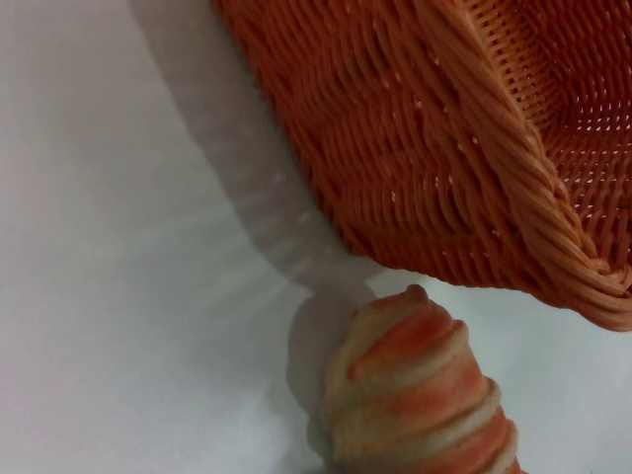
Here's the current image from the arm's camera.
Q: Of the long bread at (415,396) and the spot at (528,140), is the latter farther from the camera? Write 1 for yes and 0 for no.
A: 0
